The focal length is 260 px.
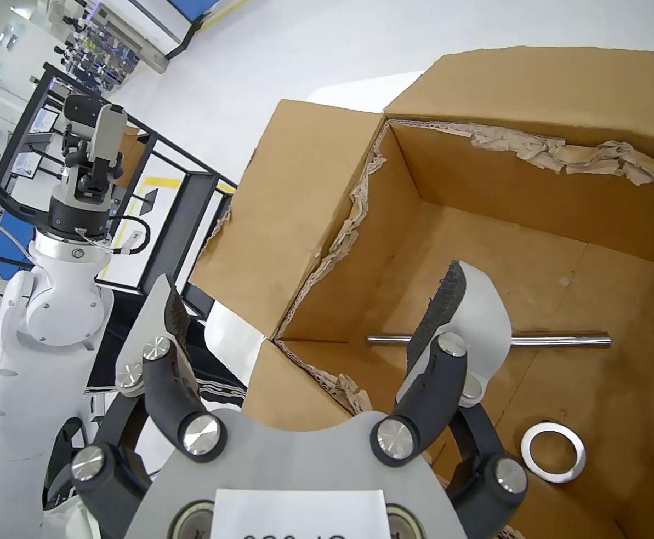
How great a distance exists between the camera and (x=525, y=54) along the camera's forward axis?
7.91 inches

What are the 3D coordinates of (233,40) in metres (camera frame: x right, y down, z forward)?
(-0.959, -2.342, 2.428)

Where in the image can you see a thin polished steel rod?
[561, 339]

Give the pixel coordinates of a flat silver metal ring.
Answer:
(552,452)

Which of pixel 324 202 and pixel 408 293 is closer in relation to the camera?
pixel 324 202

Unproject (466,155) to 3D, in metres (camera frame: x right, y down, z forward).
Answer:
(0.119, -0.098, 0.222)

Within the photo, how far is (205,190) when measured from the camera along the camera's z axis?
134.0 centimetres

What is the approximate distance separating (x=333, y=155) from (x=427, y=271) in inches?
7.37

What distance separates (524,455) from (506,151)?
0.266 metres

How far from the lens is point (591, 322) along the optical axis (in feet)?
0.804

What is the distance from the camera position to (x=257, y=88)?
195.6cm

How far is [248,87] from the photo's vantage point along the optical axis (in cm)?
204.0

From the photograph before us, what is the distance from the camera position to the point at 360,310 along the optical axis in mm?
345

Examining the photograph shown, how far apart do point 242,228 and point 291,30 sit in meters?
2.491

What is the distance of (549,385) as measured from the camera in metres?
0.250

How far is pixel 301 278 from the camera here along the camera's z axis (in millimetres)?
235

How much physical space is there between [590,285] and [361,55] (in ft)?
5.661

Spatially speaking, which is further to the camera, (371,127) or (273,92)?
(273,92)

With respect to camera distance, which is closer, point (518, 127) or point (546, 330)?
point (518, 127)
